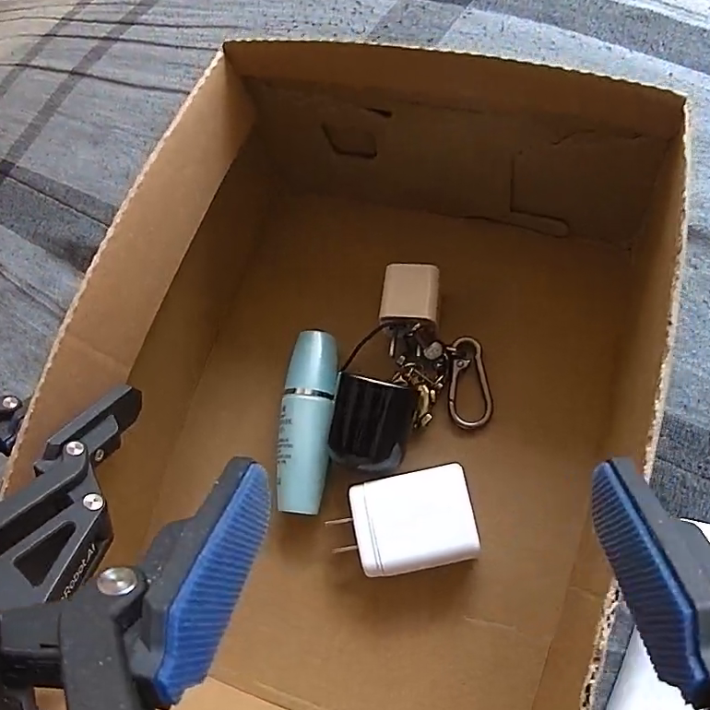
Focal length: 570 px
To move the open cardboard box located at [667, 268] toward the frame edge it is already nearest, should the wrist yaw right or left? left
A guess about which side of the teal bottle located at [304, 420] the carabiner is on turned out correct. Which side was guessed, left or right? right
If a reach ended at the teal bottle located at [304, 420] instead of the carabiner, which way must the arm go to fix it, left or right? right
